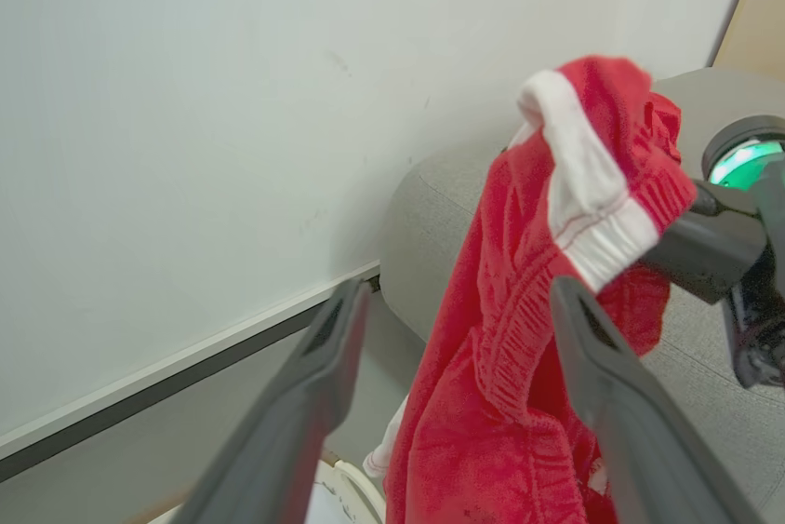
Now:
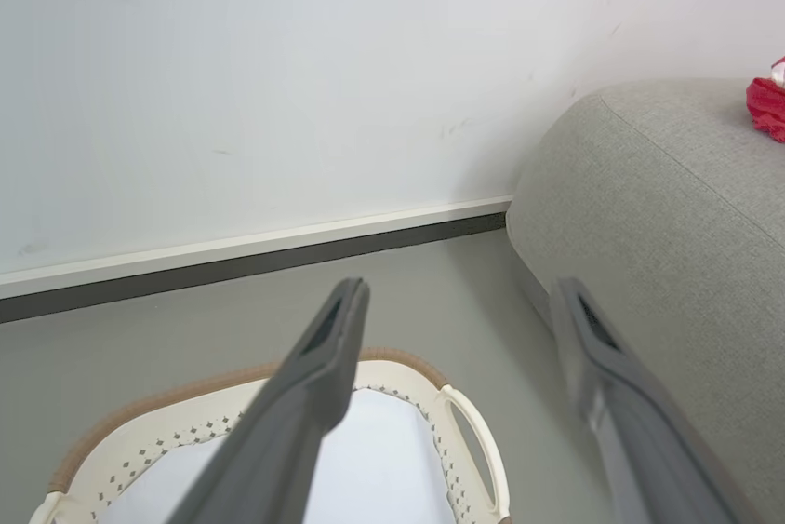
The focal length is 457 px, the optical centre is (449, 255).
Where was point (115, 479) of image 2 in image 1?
out of view
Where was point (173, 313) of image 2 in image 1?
[86, 462]
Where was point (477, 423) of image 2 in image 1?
[366, 486]
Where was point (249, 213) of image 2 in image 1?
[137, 349]
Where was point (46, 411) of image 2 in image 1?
out of view
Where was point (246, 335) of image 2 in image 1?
[163, 461]
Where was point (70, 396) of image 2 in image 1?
out of view
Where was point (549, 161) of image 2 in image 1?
[393, 234]
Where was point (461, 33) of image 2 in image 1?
[288, 146]
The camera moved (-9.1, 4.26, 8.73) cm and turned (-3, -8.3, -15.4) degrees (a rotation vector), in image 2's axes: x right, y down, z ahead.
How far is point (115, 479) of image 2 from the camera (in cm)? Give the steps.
Match in image 1: out of view, so can't triangulate
Estimated depth ~ 34.3 cm
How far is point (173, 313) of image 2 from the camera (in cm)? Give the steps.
Match in image 1: (86, 462)
Lens distortion: too large to triangulate
Estimated depth ~ 56.7 cm
